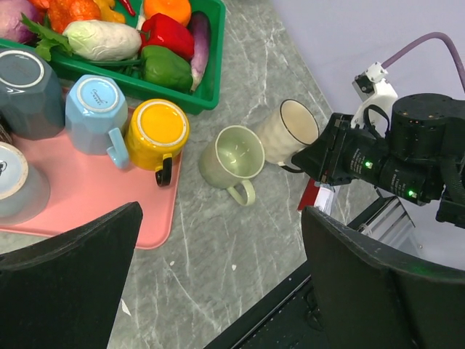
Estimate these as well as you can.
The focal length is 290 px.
How far ahead along the tool axis is the light blue mug near (96, 109) from the TCP in cm? Leave out the unit. 19
Is the gripper more to the left than the crate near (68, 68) is? Reply YES or NO. NO
How far would the fingers have to move in a straight line to touch the pink tray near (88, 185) in cm? Leave out the unit. 34
